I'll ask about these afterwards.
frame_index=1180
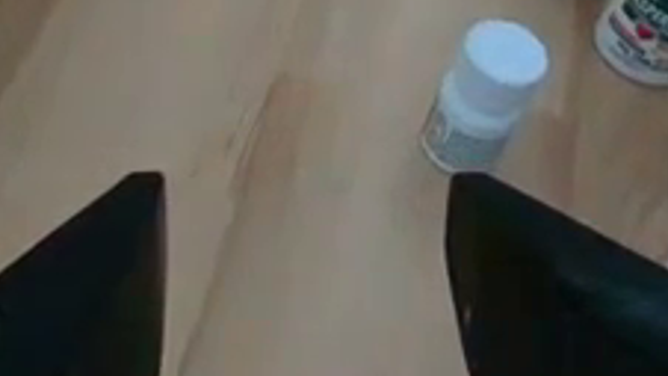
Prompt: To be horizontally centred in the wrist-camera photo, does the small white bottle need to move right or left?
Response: left

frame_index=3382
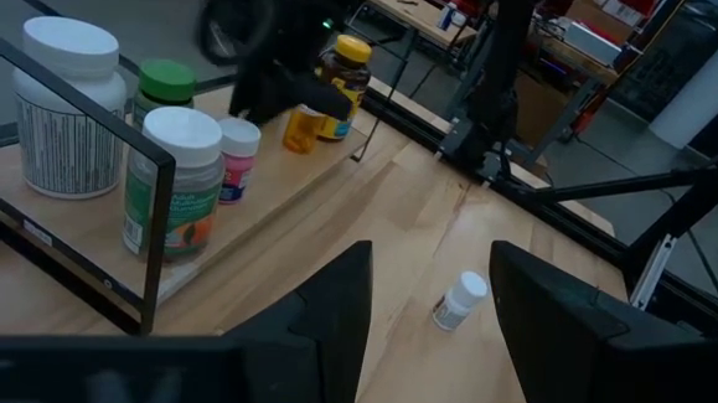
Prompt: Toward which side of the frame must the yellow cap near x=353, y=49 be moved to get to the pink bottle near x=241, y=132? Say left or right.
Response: left

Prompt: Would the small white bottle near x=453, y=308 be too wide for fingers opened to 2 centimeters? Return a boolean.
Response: true

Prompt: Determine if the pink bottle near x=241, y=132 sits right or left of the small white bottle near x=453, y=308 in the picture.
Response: left

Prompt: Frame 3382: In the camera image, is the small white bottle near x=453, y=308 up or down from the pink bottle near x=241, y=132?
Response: down

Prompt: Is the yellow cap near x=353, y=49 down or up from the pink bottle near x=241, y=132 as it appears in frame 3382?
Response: up

